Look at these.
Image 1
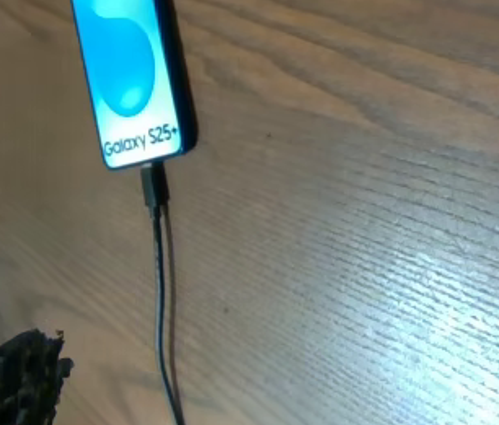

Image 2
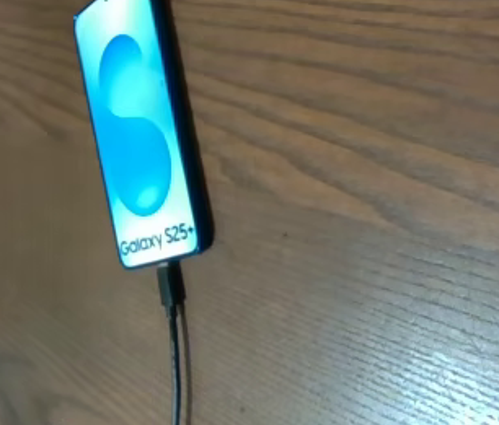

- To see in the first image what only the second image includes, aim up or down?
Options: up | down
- up
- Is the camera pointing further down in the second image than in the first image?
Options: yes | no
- no
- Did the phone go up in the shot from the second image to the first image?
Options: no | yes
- yes
